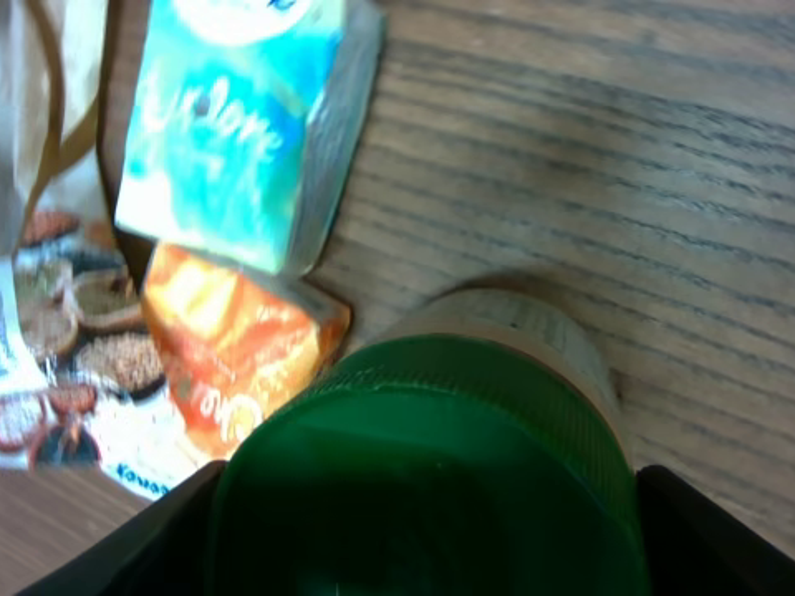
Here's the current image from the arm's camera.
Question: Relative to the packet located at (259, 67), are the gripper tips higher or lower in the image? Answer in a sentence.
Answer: The gripper tips are lower in the image.

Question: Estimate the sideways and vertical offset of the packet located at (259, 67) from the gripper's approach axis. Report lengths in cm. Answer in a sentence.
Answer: You'd move 4.4 cm to the left and 6.8 cm up.

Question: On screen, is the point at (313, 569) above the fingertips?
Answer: No.

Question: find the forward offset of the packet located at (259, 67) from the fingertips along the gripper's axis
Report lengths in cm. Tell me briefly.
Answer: Roughly 6.1 cm ahead of the tips.

